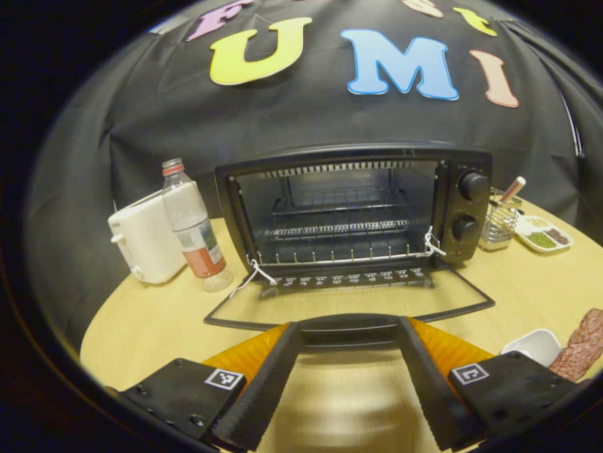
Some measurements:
<question>What distance is there between the spot at pixel (441, 162) and the oven at (354, 205)?
Options: 27.0 centimetres | 16.2 centimetres | 45.2 centimetres</question>
<answer>27.0 centimetres</answer>
<question>Estimate the distance from the camera to the oven at (354, 205).
Options: 46.0 centimetres | 65.4 centimetres</question>
<answer>46.0 centimetres</answer>
<question>How much distance separates the camera from the spot at pixel (202, 278)?
Options: 65.4 centimetres | 32.5 centimetres | 131.6 centimetres</question>
<answer>32.5 centimetres</answer>
